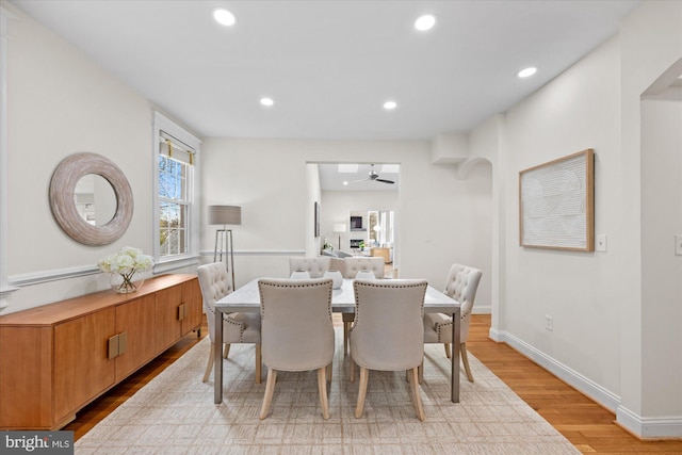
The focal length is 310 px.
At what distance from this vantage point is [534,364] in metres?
2.86

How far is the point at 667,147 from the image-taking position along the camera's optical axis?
181cm

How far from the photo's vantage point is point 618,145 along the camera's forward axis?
2.07 metres

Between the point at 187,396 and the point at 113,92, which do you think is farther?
the point at 113,92

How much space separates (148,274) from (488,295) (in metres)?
4.48

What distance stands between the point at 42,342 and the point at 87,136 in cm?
161

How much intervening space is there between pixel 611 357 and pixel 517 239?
1.34 m

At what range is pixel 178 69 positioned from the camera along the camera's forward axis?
8.46 feet

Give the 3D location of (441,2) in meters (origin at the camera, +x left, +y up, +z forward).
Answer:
(-0.59, 1.31, 1.78)

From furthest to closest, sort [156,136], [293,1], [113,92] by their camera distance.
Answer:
[156,136] > [113,92] > [293,1]

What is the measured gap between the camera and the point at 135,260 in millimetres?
2465

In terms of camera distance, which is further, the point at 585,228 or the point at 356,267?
the point at 356,267

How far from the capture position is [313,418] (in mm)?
2014

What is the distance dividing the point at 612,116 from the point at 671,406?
73.3 inches

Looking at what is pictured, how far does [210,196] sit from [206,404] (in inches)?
120

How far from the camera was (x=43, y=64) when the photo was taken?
207 cm

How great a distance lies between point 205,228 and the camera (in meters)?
4.51

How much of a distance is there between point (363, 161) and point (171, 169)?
2613 mm

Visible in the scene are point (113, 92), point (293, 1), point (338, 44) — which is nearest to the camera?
point (293, 1)

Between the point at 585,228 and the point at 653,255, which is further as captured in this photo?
the point at 585,228

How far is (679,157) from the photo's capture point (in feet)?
5.94

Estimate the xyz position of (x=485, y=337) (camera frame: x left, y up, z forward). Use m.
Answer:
(-1.71, -1.30, 3.62)

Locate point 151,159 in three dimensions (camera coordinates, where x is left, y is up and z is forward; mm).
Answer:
(2048, 738, 3314)
